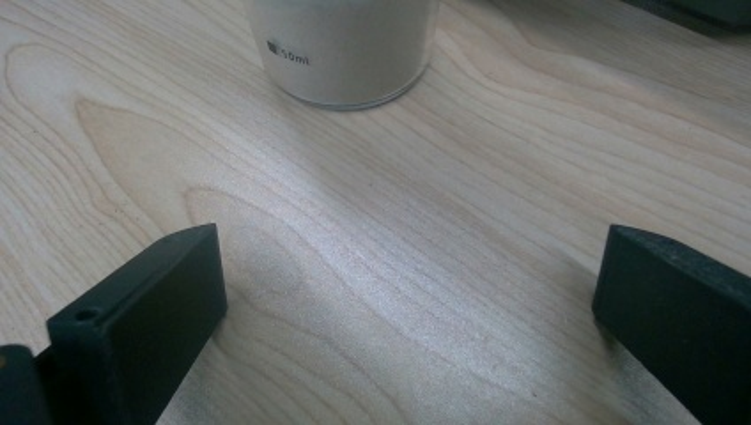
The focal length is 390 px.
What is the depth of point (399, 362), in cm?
8.2
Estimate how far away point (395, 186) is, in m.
0.10
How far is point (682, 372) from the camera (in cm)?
6.2
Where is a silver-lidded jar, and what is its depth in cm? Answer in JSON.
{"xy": [346, 48], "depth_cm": 9.4}
